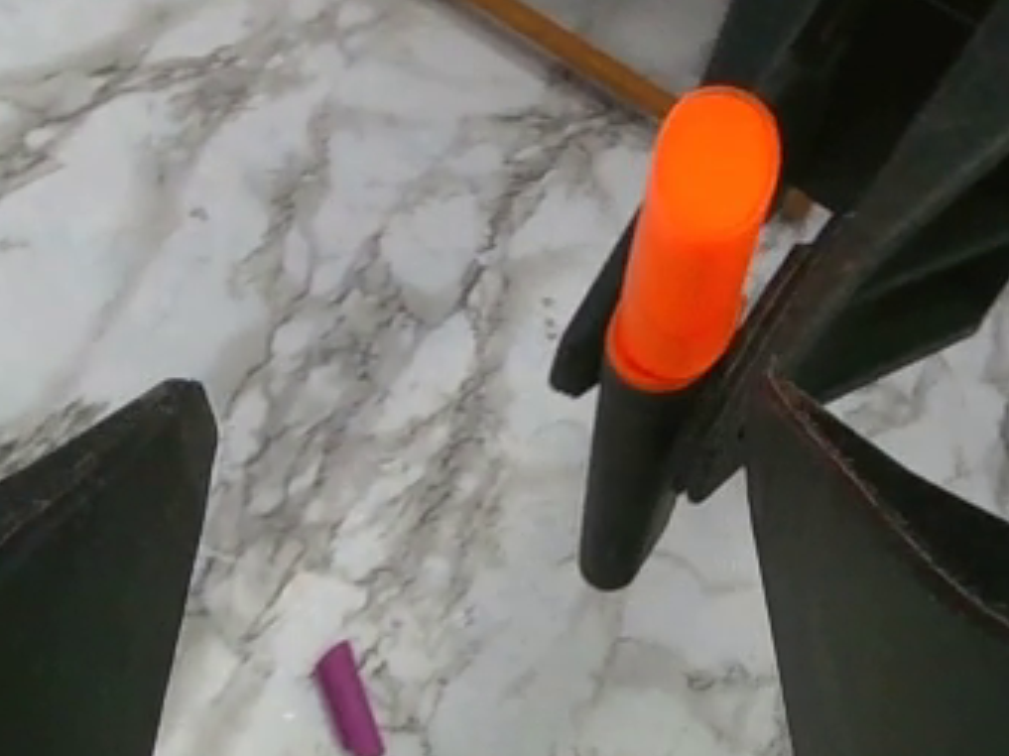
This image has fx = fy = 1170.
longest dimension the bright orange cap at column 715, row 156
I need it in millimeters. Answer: 44 millimeters.
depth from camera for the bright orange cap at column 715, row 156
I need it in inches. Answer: 5.8 inches.
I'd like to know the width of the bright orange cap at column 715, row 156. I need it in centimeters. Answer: 1.5 centimeters.
